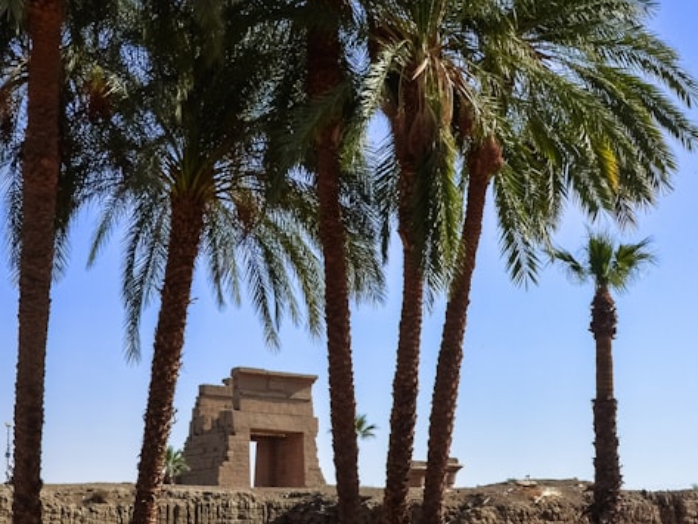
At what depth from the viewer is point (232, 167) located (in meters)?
18.9

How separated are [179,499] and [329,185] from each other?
29.2 ft

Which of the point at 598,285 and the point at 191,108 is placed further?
the point at 598,285

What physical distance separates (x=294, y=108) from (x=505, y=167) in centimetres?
270

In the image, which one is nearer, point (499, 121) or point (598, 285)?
point (499, 121)

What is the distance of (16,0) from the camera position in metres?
14.7

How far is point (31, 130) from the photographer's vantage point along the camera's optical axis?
16.3 metres

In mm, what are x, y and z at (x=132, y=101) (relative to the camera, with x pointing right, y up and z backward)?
(-2911, 2161, -18313)

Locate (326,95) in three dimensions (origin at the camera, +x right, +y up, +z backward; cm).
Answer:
(-26, 195, -1607)

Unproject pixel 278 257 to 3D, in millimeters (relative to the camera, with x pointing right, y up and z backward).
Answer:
(-1049, 68, -20388)

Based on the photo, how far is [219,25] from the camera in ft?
52.9

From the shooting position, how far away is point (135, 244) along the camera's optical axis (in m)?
20.4

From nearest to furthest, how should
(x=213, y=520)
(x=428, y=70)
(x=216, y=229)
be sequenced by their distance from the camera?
(x=428, y=70), (x=216, y=229), (x=213, y=520)

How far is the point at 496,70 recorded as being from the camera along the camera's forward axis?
17103 millimetres

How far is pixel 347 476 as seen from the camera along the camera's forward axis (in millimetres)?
16696

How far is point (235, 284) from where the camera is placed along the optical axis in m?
20.7

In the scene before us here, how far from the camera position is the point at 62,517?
22.7 m

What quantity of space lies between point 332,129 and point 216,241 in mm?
4207

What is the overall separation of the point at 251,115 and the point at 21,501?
5971mm

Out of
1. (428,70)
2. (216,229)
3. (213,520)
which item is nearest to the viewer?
(428,70)

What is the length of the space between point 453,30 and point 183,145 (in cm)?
390

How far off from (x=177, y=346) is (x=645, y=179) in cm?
660

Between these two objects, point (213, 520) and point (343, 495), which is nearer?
point (343, 495)
